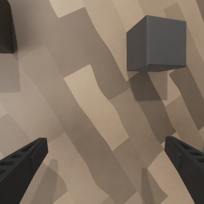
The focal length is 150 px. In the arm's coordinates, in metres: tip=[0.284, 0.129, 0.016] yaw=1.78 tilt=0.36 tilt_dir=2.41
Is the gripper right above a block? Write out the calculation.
Block: pixel (156, 45)
Spot straight below the gripper: (92, 127)
Offset right in the picture ≈ 0.049 m
Offset up in the picture ≈ 0.080 m
Picture right, in the arm's axes = (cos(yaw), sin(yaw)) = (cos(1.78), sin(1.78)) = (-0.208, 0.978)
Picture up, in the arm's axes = (-sin(yaw), cos(yaw)) = (-0.978, -0.208)
Move = offset right * picture right + offset up * picture up = 0.049 * (-0.208, 0.978) + 0.080 * (-0.978, -0.208) = (-0.088, 0.031) m
Target = tip + move = (0.284, 0.129) + (-0.088, 0.031) = (0.196, 0.160) m
Distance to move = sqrt((-0.088)^2 + 0.031^2) = 0.093 m
Lined up (within 0.02 m)? 0.093 >= 0.02, so no
